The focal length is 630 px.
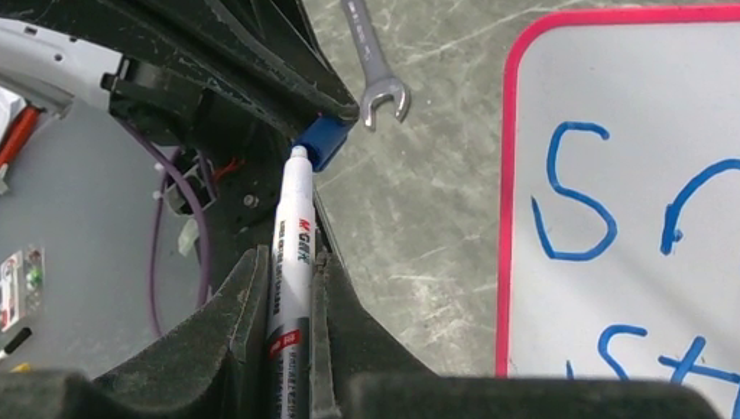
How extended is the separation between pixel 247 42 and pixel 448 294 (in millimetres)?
280

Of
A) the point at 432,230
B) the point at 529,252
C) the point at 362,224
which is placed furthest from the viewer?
the point at 362,224

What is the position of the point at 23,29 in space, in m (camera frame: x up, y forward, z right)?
(0.131, 0.431, -0.252)

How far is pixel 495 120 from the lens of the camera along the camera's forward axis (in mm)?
455

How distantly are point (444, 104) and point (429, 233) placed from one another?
0.335ft

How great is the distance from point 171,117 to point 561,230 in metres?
0.324

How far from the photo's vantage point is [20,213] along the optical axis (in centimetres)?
78.0

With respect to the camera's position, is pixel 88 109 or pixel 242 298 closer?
pixel 242 298

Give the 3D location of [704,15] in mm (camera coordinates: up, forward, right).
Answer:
(66, 218, 113)

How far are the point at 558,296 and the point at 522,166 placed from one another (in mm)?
59

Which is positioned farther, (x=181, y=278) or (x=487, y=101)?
(x=181, y=278)

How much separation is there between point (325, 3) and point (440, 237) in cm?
27.6

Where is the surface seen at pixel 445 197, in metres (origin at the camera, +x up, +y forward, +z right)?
(0.009, 0.456, 0.053)

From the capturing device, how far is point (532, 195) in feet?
0.905

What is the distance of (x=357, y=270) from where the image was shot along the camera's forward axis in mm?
477

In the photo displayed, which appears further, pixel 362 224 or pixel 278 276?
pixel 362 224

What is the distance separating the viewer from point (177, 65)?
196 millimetres

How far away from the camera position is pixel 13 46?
0.437 metres

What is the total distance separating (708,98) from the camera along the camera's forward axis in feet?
0.738

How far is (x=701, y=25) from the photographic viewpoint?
0.220 metres

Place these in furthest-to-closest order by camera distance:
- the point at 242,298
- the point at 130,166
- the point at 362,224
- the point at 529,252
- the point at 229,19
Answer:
the point at 130,166, the point at 362,224, the point at 529,252, the point at 229,19, the point at 242,298

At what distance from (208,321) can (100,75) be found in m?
0.414

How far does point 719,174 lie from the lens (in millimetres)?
229
